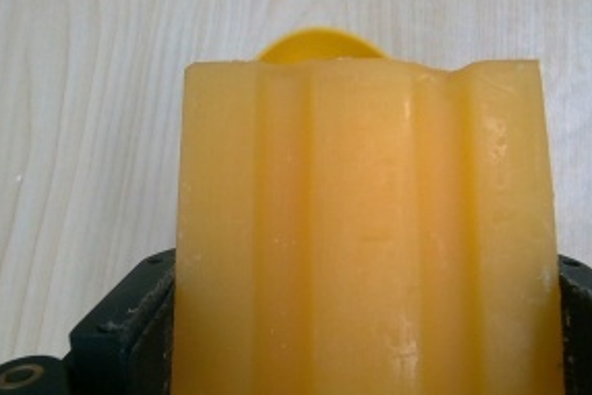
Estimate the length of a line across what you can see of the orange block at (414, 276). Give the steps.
Real size ≈ 6.6 cm
Endpoints: (176, 276), (557, 276)
Size in pixels = 557 - 176 = 381 px
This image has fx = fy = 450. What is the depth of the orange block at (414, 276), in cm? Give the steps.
Distance from the camera = focal length * real size / size in pixels = 450 * 6.6 / 381 = 7.8 cm
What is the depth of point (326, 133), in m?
0.077
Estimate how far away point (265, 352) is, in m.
0.076
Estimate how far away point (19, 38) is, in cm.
21.9
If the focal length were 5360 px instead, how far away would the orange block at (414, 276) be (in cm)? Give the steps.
Distance from the camera = focal length * real size / size in pixels = 5360 * 6.6 / 381 = 92.9 cm
